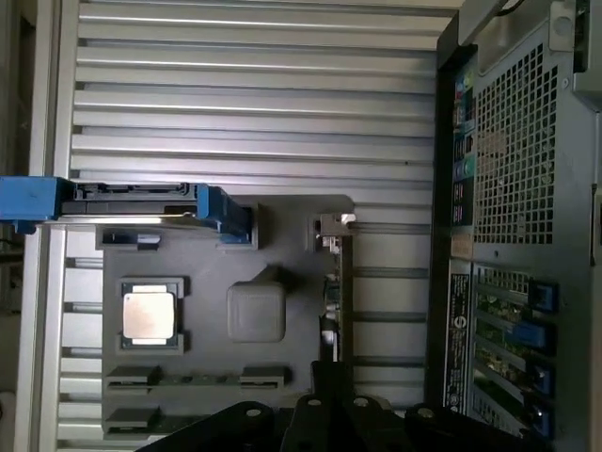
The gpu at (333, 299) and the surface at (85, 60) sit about 0.311 m from each other.
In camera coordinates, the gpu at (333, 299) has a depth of 0.254 m.
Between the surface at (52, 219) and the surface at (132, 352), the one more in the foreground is the surface at (52, 219).
